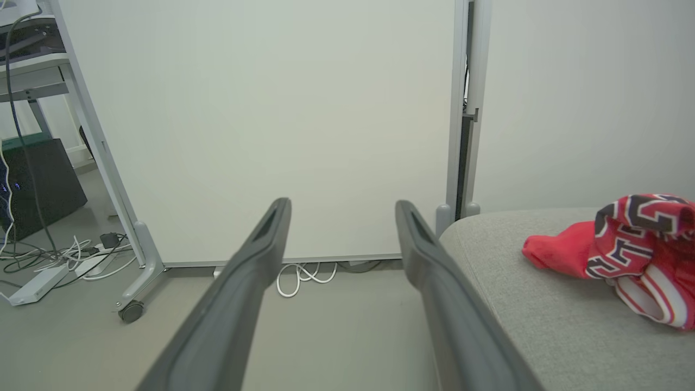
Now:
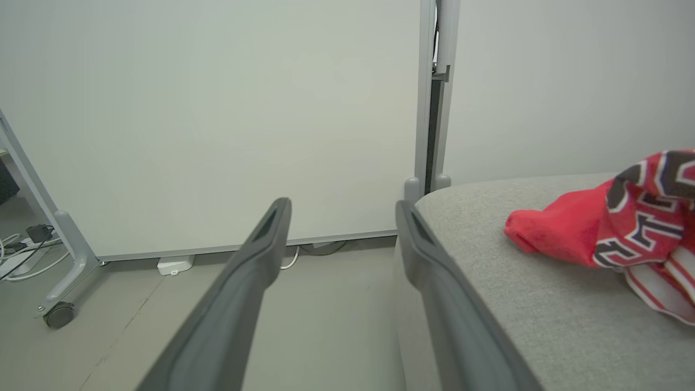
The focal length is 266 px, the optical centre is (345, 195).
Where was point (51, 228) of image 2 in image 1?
[121, 236]
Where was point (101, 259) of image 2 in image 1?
[166, 265]
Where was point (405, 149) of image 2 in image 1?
[437, 179]
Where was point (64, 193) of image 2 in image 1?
[145, 206]
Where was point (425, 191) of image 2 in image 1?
[456, 217]
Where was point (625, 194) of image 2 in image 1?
[605, 224]
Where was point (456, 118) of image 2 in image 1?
[485, 153]
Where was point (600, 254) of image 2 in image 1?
[590, 268]
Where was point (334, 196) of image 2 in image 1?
[371, 219]
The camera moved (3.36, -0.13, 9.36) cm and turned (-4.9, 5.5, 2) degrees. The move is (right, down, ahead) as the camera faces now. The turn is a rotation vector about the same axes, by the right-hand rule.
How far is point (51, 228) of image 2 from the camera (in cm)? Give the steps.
Match in image 1: (121, 236)
Lens distortion: too large to triangulate
Depth by eye ≈ 99.3 cm
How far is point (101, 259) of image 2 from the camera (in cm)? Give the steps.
Match in image 1: (166, 265)
Lens distortion: too large to triangulate
Depth by eye ≈ 77.3 cm
